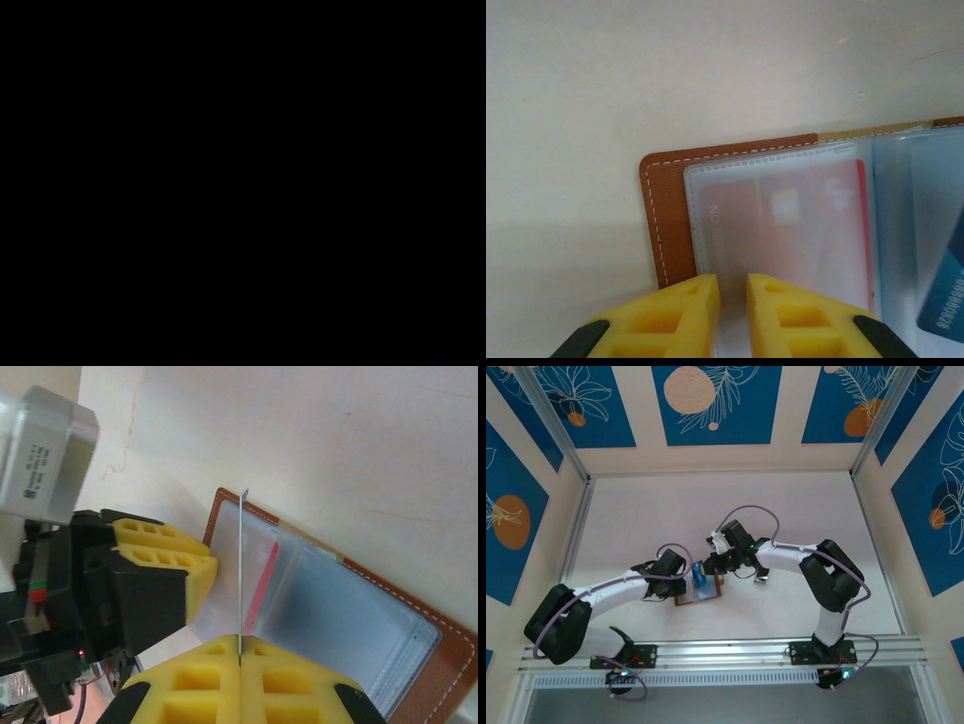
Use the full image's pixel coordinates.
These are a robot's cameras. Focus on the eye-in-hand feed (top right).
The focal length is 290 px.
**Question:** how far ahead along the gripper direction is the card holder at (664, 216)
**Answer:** 0.3 in

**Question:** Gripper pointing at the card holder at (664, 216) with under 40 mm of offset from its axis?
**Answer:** yes

